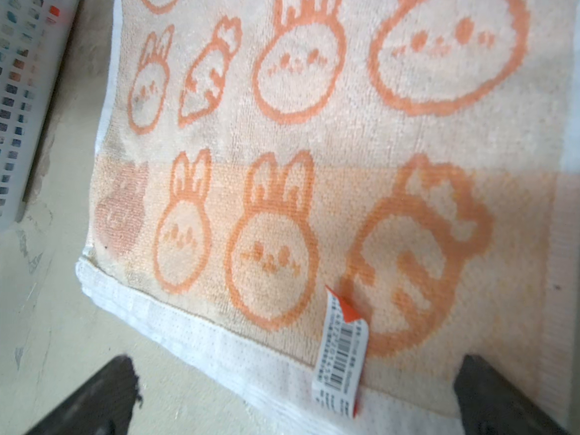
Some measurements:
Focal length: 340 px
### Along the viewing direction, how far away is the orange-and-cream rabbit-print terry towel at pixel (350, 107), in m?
About 0.128 m.

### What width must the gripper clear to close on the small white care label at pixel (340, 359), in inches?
roughly 0.6 in

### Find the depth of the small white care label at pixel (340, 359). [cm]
11.8 cm or so.

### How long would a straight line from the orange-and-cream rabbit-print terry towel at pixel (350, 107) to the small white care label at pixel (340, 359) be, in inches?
About 3.4 in.

